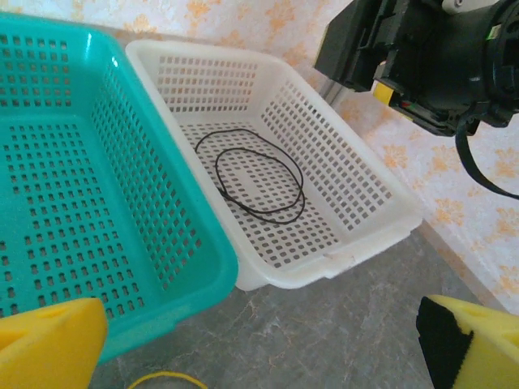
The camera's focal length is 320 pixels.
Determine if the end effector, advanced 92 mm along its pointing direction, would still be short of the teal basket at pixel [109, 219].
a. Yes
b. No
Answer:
a. Yes
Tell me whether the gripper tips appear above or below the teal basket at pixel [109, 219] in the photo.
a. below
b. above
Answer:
a. below
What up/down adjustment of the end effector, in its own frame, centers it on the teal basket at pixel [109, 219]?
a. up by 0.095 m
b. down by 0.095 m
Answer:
b. down by 0.095 m
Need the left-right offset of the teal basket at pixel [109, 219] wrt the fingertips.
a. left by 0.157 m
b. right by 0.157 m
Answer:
a. left by 0.157 m
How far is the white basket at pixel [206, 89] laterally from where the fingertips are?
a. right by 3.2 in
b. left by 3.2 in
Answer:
b. left by 3.2 in
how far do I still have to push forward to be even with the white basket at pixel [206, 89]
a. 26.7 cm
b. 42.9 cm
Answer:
b. 42.9 cm
